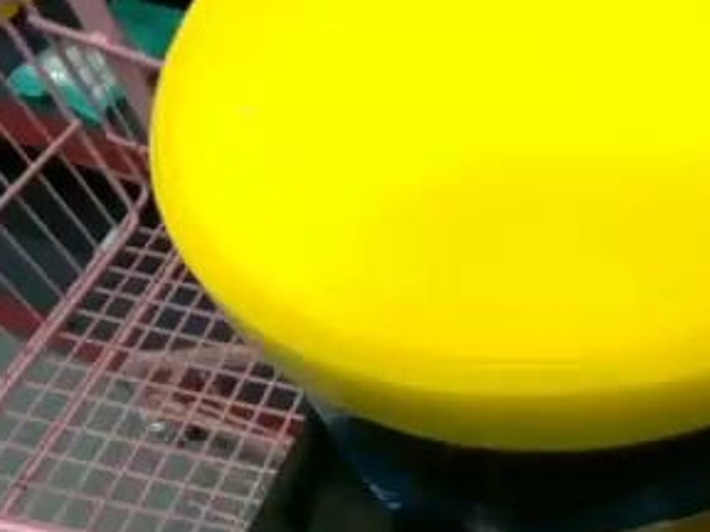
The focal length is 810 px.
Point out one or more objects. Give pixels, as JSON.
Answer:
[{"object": "yellow lid", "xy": [560, 141]}]

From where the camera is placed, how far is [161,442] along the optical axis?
111.9 centimetres

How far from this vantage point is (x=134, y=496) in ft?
3.67

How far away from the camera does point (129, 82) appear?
65.4 cm

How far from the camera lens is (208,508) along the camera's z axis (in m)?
1.10
